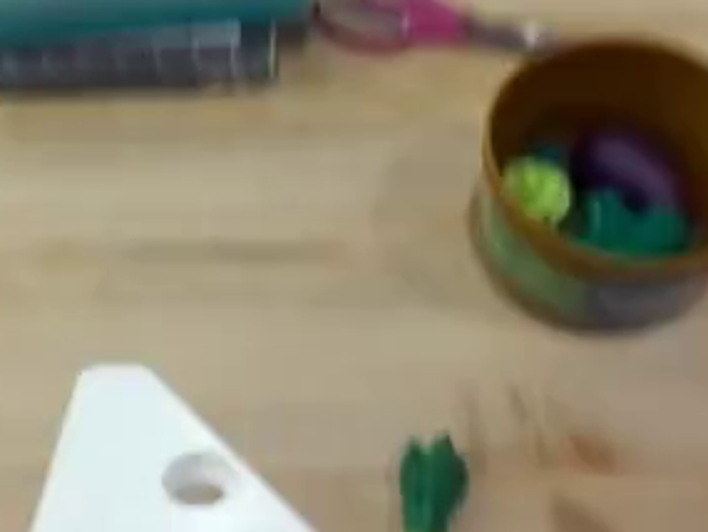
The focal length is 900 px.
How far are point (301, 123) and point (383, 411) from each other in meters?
0.20

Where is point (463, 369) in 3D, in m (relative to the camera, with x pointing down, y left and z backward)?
(0.055, -0.058, -0.485)

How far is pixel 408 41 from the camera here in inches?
23.53

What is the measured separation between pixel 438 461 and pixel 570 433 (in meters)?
0.07

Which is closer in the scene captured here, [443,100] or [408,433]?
[408,433]

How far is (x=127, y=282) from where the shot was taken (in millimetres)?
511

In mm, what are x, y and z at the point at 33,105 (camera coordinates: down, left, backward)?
(-103, 207, -575)

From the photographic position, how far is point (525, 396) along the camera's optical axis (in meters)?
0.48

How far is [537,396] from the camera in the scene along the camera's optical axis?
1.566 feet

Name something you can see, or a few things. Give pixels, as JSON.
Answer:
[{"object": "bare white holder", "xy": [157, 520]}]

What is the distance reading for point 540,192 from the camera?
0.46m

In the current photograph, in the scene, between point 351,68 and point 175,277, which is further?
point 351,68

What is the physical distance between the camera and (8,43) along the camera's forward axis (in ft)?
1.84

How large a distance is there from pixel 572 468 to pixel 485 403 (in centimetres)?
5.3

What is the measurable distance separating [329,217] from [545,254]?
0.15 m

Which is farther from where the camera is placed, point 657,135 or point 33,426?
point 657,135

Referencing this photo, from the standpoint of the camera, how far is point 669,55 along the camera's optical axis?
1.535 ft

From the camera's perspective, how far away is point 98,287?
0.51m
